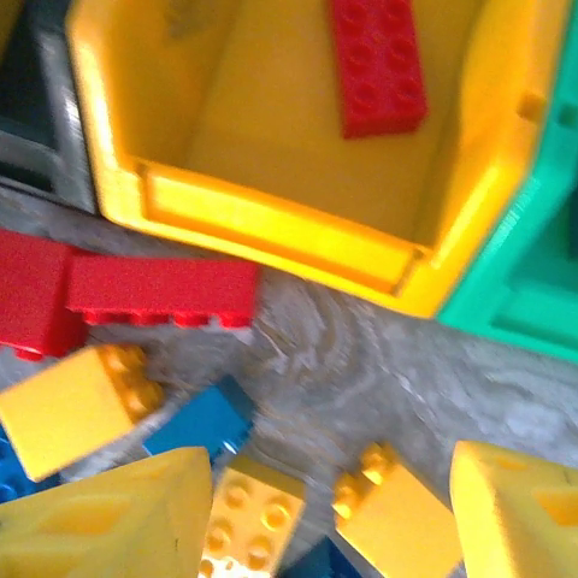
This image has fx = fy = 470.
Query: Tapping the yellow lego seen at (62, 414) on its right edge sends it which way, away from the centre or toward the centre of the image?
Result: away from the centre
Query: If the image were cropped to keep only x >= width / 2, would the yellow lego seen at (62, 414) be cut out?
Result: yes
